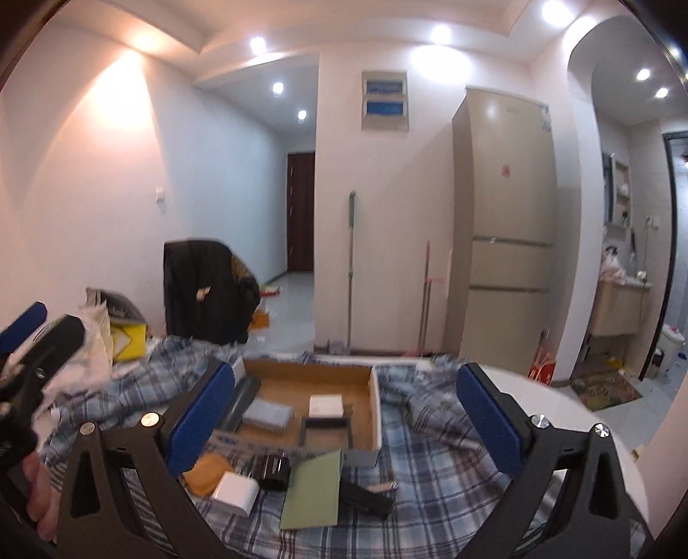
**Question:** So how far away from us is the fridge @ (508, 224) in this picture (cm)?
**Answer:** 111.9cm

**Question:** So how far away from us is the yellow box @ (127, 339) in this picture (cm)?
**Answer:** 46.3cm

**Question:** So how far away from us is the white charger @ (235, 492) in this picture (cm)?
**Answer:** 19.9cm

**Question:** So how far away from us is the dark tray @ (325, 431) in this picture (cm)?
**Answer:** 32.6cm

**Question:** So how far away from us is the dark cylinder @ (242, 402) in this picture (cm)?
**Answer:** 36.6cm

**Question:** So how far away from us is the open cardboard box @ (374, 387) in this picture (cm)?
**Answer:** 38.3cm

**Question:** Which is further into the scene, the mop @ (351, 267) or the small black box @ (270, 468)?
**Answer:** the mop

